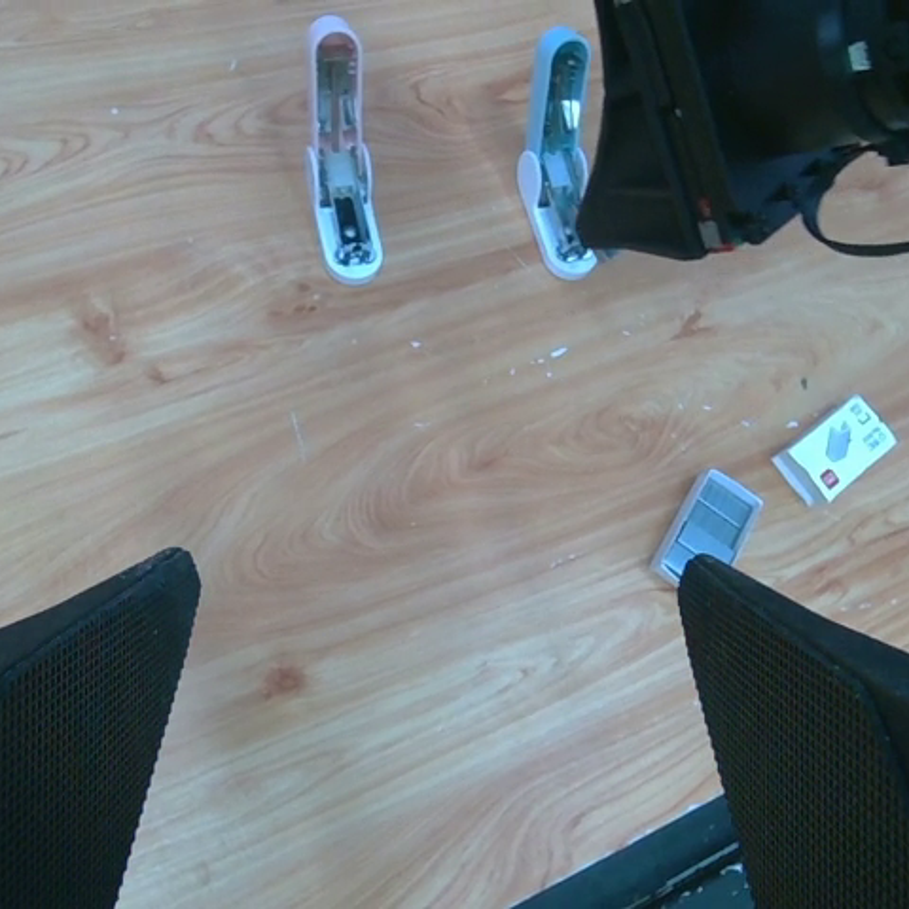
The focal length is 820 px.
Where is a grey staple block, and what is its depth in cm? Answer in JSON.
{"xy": [709, 523], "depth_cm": 37.3}
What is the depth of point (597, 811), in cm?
33.7
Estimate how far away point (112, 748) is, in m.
0.111
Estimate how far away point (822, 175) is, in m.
0.273
